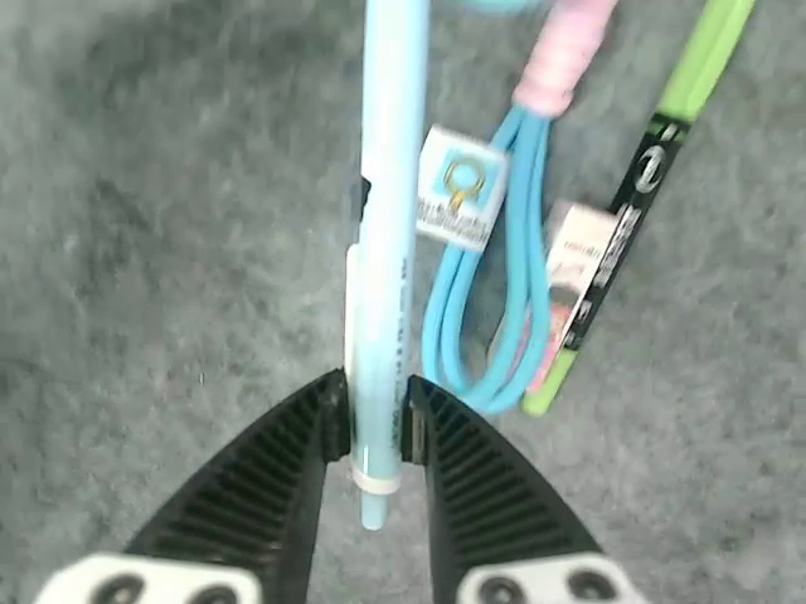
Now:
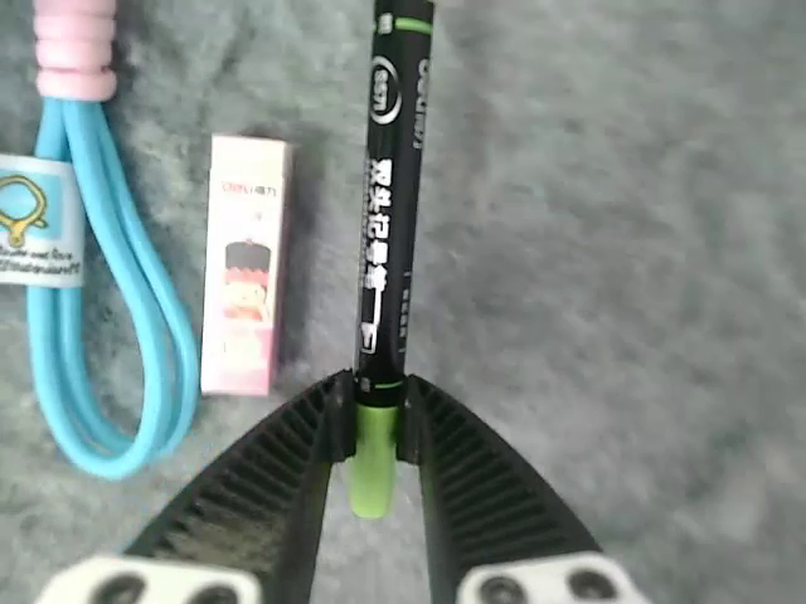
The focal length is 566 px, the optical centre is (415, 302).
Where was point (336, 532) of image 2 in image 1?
hidden
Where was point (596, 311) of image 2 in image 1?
[727, 397]
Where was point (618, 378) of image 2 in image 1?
[715, 445]
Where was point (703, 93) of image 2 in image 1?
out of view
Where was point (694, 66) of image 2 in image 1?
out of view
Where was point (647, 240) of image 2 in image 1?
[785, 365]
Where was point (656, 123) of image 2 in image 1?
out of view
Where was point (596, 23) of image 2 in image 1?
out of view
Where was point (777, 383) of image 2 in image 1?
out of view
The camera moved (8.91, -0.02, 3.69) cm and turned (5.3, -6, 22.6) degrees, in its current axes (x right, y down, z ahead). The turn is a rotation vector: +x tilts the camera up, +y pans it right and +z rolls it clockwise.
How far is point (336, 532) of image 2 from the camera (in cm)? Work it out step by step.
Same point in image 1: hidden, so can't triangulate
Estimated depth ~ 15.9 cm
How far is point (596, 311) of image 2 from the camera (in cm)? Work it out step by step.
Same point in image 1: (727, 397)
Lens distortion: small
Without the rotation = (727, 397) rotated by (-5.3, 6, -22.6) degrees = (836, 308)
Shift in x = 836 - 596 = 240 px
Pixels from centre = 836 - 415 = 421 px
Depth = (focal length * move right - pixels from centre * move ahead) / shift = (566 * 8.91 - 421 * 3.69) / 240 = (5043.06 - 1553.49) / 240 = 3489.57 / 240 = 14.5 cm
